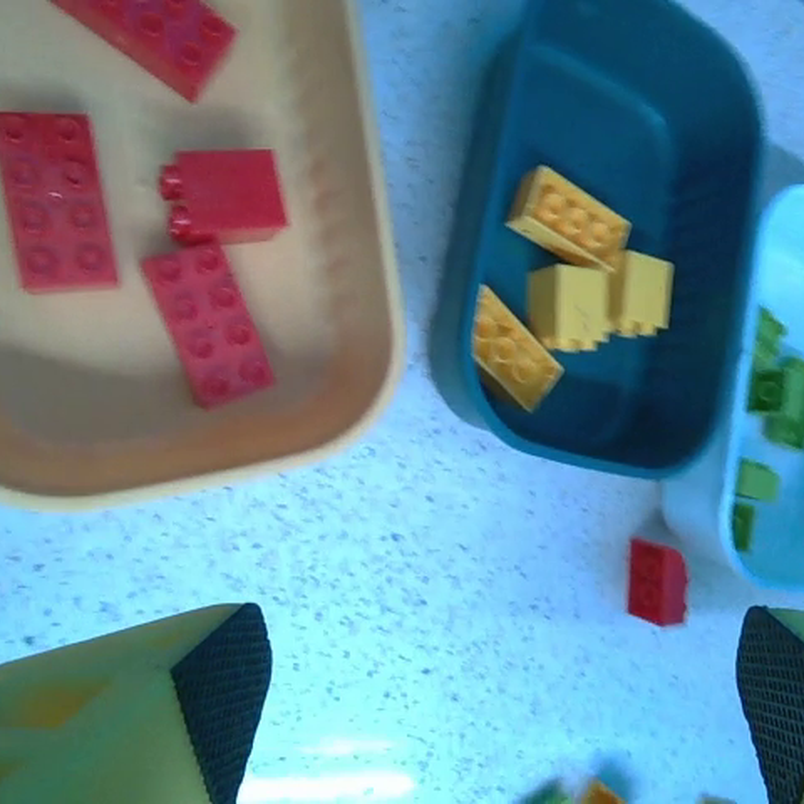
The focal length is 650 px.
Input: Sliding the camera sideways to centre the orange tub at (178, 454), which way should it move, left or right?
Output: left
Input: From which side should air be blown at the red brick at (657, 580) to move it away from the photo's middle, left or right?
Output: left
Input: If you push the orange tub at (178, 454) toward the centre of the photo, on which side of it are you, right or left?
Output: left
